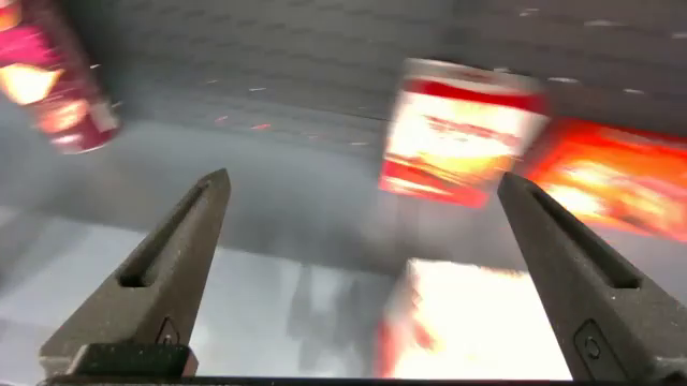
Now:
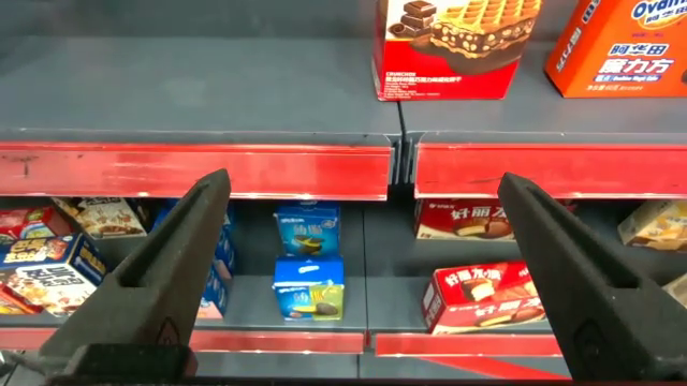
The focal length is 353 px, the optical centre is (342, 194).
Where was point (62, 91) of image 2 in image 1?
hidden
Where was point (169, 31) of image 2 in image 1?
hidden
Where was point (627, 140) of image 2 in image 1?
out of view
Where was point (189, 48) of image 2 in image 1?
[206, 284]
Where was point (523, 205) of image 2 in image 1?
on the gripper
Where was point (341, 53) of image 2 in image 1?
[350, 317]
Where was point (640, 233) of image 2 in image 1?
out of view
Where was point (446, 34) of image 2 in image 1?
out of view
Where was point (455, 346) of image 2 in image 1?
out of view
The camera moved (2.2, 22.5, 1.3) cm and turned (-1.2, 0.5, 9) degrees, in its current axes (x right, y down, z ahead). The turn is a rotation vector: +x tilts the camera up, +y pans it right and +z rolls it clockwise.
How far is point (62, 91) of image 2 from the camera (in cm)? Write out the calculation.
In image 1: hidden, so can't triangulate
Depth ≈ 26.9 cm
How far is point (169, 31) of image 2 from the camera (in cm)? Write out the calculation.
In image 1: hidden, so can't triangulate
Depth ≈ 33.0 cm
